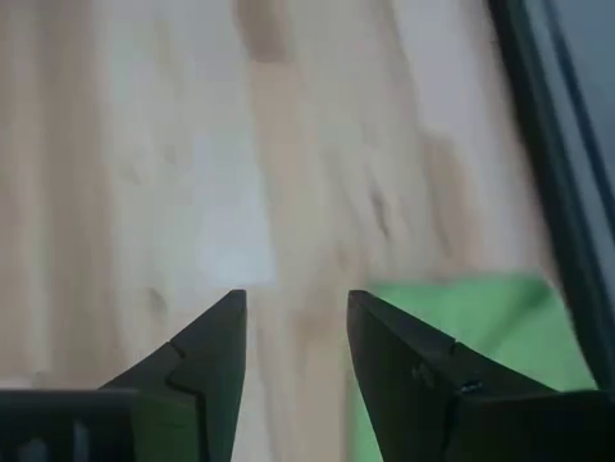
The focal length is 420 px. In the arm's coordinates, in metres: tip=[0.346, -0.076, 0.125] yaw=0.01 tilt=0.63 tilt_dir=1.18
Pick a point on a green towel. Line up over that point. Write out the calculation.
Green towel: at (502, 312)
Going straight down, the gripper lands at: (211, 313)
Offset right in the image ≈ 0.205 m
Offset up in the image ≈ 0.003 m
Image right, in the arm's axes = (cos(yaw), sin(yaw)) = (cos(0.01), sin(0.01)) = (1.000, 0.010)
Image up, in the arm's axes = (-sin(yaw), cos(yaw)) = (-0.010, 1.000)
Move = offset right · image right + offset up · image up = 0.205 · (1.000, 0.010) + 0.003 · (-0.010, 1.000) = (0.205, 0.005) m
New position = tip + move = (0.346, -0.076) + (0.205, 0.005) = (0.551, -0.071) m
Length of the move = √(0.205² + 0.005²) = 0.205 m
Already lined up (within 0.02 m)? 0.205 ≥ 0.02, so no
